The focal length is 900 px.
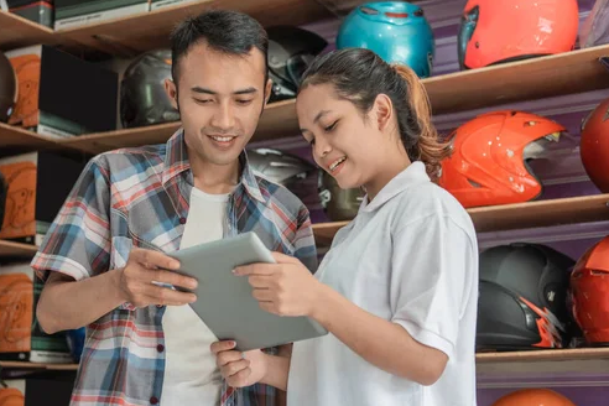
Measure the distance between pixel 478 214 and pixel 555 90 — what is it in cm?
66

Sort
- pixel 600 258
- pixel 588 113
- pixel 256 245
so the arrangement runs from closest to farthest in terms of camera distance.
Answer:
pixel 256 245
pixel 600 258
pixel 588 113

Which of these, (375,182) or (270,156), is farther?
(270,156)

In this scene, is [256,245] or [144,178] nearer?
[256,245]

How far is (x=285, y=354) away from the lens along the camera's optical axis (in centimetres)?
208

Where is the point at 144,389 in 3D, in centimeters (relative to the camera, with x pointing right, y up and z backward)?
(-34, -40, -194)

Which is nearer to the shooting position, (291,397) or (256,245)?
(256,245)

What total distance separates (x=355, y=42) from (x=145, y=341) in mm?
1847

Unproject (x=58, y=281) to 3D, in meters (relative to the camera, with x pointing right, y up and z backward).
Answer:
(-0.54, -0.17, -1.98)

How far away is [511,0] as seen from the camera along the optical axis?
3278mm

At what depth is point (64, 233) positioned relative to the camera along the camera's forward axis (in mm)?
1974

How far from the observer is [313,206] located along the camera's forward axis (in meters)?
3.99

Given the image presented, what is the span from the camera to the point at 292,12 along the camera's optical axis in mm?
4057

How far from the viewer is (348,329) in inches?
62.0

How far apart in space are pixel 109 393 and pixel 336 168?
68 centimetres

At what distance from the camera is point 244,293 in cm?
165

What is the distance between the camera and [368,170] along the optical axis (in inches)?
72.9

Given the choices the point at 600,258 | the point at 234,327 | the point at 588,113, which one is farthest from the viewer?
the point at 588,113

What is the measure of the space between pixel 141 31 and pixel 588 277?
7.80 feet

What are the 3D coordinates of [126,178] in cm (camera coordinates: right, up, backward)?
(-41, 6, -207)

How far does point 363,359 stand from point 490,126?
1822 millimetres

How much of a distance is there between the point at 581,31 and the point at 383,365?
7.54ft

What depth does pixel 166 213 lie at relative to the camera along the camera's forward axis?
2.09 meters
